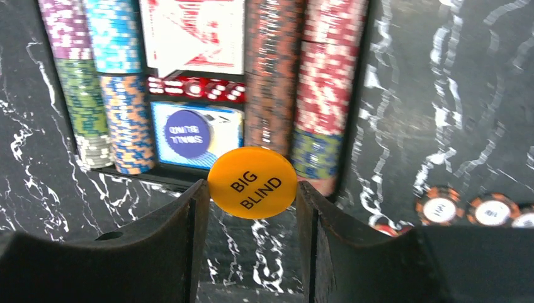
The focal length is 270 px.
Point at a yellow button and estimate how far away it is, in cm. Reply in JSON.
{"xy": [252, 175], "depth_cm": 14.0}
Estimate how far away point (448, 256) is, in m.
0.032
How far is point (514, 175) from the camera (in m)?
0.242
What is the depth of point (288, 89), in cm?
21.8
